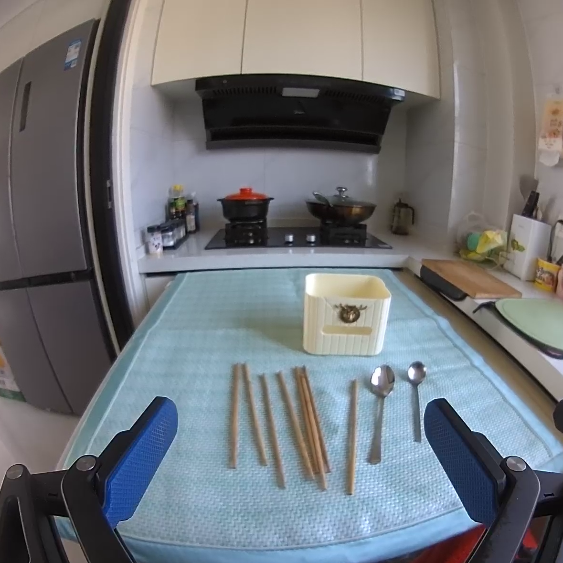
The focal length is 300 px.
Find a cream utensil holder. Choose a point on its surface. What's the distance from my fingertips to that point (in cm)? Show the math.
Where the fingertips would meet: pixel (298, 393), depth ≈ 13.1 cm
Cream utensil holder: pixel (345, 309), depth ≈ 52.6 cm
Ahead = object depth − fingertip depth = 52.6 − 13.1 = 39.5 cm
Right of the fingertips ≈ 8.3 cm
Down from the fingertips ≈ -4.7 cm
Straight-line distance = √(ahead² + right² + down²) = √(39.5² + 8.3² + (-4.7)²) = 40.6 cm
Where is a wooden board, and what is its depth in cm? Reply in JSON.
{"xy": [472, 279], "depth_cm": 79.3}
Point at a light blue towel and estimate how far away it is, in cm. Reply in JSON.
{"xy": [204, 516], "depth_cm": 26.6}
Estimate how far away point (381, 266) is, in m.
1.07
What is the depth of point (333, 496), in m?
0.30
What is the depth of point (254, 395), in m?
0.47
